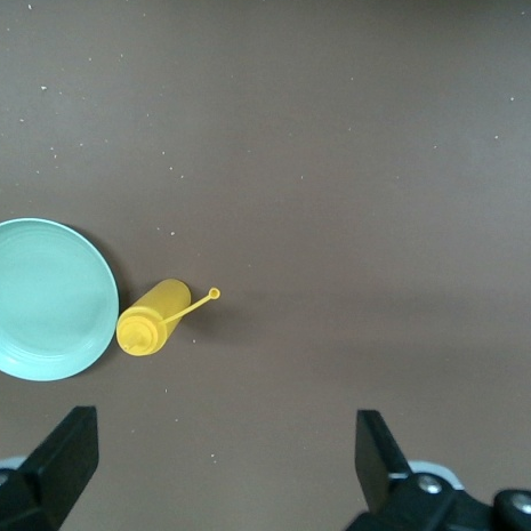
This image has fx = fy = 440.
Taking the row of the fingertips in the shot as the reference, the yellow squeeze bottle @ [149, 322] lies above it.
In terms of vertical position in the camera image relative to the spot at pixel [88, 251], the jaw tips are further down.
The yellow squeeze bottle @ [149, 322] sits 25 cm from the gripper's fingertips.
